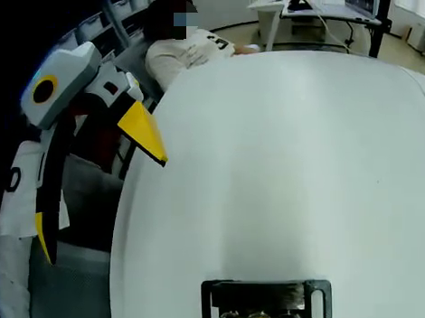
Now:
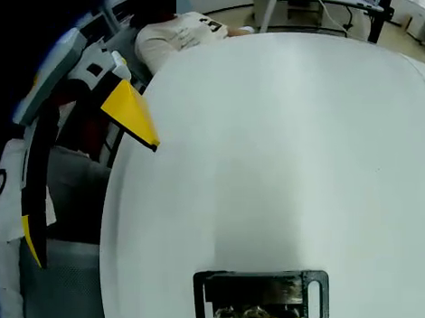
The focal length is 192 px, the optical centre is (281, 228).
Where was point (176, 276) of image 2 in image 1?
[183, 283]
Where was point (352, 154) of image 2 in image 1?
[354, 165]
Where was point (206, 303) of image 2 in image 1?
[213, 309]
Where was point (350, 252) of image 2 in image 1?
[354, 260]
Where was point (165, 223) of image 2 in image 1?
[175, 233]
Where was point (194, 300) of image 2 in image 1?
[201, 307]
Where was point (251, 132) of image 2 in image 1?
[257, 146]
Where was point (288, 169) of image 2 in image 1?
[293, 181]
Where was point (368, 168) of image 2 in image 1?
[370, 178]
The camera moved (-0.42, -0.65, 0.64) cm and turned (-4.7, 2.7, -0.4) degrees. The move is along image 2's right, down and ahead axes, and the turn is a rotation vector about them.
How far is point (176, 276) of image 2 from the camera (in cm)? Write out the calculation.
Same point in image 1: (183, 283)
Lens distortion: too large to triangulate
Estimated depth ≈ 18.4 cm
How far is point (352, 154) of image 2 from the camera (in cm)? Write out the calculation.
Same point in image 1: (354, 165)
Lens distortion: too large to triangulate
Estimated depth ≈ 20.5 cm
